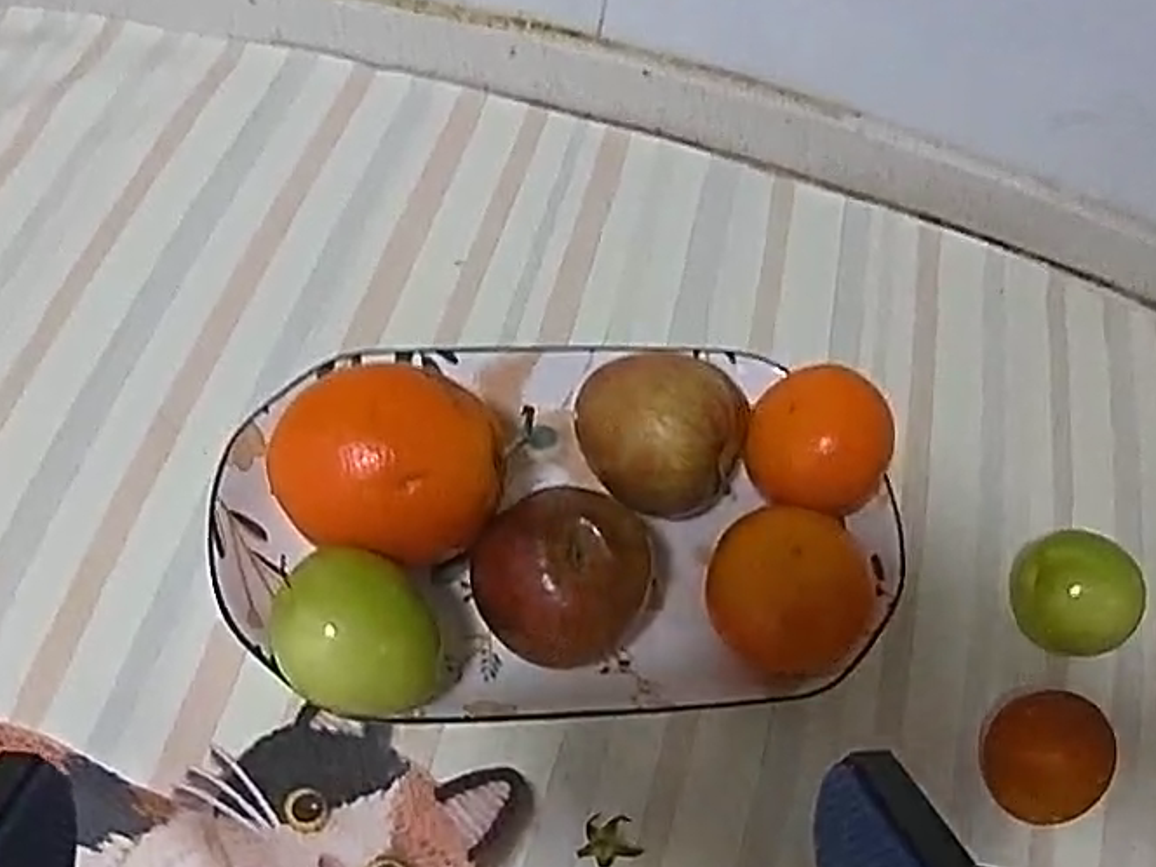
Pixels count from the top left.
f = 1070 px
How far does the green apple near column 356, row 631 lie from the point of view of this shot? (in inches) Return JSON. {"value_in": 13.4}
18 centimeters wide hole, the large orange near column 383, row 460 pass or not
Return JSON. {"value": true}
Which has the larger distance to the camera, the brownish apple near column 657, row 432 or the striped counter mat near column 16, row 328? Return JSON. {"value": "striped counter mat"}
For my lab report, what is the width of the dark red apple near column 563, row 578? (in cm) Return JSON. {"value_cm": 6.4}
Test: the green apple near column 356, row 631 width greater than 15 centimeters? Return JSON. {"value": false}
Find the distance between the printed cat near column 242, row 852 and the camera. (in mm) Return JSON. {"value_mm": 363}
